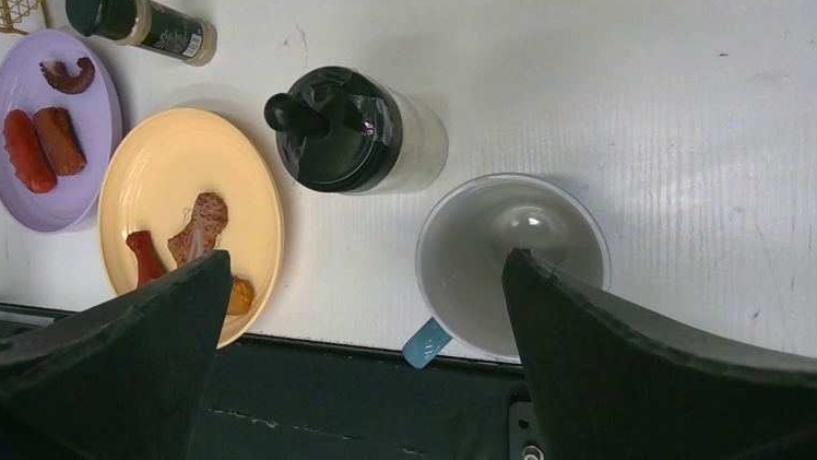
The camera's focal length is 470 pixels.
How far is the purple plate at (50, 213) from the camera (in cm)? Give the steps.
Physical size ≈ 19.4 cm
Edges: (13, 217), (83, 45)
Size in the image = √((83 − 13)² + (217 − 45)²) = 186 px
Depth = focal length × physical size ÷ size in the image = 470 × 19.4 ÷ 186 = 49.0 cm
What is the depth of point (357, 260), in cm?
35.0
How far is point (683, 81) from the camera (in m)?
0.26
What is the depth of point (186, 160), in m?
0.41
